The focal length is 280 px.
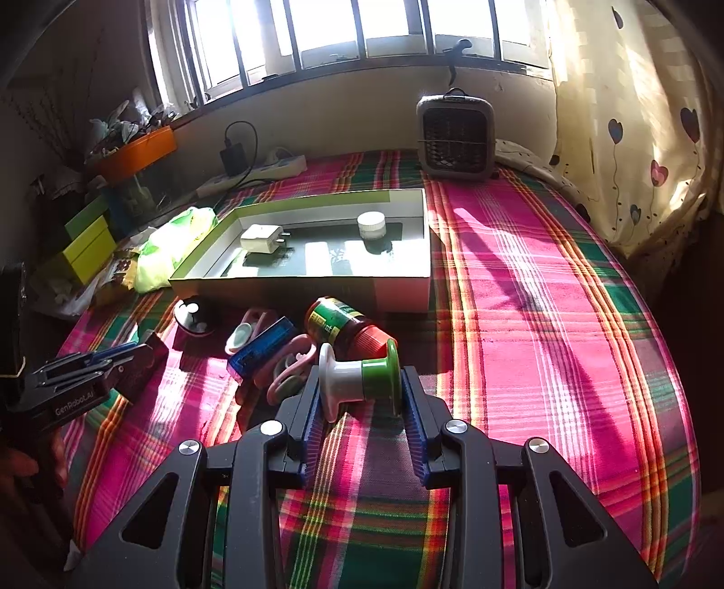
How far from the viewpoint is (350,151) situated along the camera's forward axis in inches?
21.85

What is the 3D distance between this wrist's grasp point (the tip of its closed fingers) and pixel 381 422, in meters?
0.038

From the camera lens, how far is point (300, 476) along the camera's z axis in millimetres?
65

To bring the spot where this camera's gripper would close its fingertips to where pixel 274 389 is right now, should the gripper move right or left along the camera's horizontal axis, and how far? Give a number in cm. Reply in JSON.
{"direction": "left", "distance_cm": 5.3}

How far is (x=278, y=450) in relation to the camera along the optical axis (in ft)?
0.235

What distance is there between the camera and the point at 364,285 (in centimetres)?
19.0

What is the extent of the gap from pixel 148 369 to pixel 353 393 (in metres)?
0.204

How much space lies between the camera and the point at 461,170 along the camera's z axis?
363 mm

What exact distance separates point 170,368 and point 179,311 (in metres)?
0.051

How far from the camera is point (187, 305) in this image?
216mm

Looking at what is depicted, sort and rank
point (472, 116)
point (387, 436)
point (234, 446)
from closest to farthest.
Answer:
1. point (234, 446)
2. point (387, 436)
3. point (472, 116)

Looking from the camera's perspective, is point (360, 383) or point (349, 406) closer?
point (360, 383)

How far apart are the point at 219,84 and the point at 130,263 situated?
0.578 metres

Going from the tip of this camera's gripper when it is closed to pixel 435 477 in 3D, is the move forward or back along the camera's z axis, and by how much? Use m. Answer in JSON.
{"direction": "back", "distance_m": 0.064}

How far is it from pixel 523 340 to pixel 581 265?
133mm

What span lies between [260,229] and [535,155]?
0.535 m

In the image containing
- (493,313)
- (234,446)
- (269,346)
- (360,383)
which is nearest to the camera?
(234,446)

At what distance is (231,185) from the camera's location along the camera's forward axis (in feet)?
1.661

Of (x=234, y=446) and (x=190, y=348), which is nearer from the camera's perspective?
(x=234, y=446)

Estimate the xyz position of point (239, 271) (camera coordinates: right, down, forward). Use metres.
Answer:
(-0.128, -0.034, 0.276)

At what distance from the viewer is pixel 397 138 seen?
51.9 cm

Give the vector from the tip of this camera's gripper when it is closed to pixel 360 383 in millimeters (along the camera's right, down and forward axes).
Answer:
(-1, -7, -28)

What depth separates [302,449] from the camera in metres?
0.072

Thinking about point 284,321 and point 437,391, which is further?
point 284,321

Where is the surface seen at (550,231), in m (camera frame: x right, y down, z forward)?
(0.220, -0.083, 0.260)

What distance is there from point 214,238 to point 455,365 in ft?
0.957

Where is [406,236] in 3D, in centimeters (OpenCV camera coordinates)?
(4.7, -6.9, 27.4)
